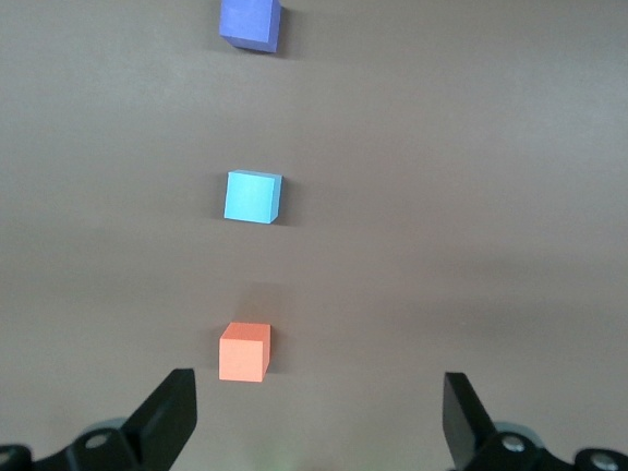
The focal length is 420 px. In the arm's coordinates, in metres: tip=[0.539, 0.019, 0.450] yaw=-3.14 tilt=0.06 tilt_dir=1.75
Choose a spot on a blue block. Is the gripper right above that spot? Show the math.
Blue block: at (253, 195)
Spot straight below the gripper: (337, 215)
Error right in the image ≈ -0.107 m
Error up in the image ≈ 0.035 m
Image right, in the arm's axes = (cos(yaw), sin(yaw)) = (cos(-3.14), sin(-3.14)) = (-1.000, -0.002)
Image up, in the arm's axes = (-sin(yaw), cos(yaw)) = (0.002, -1.000)
Move = error right × image right + error up × image up = -0.107 × (-1.000, -0.002) + 0.035 × (0.002, -1.000) = (0.107, -0.035) m
Target = tip + move = (0.539, 0.019) + (0.107, -0.035) = (0.646, -0.016) m
Length of the move = √(0.107² + (-0.035)²) = 0.113 m
Lined up (within 0.02 m)? 0.113 ≥ 0.02, so no
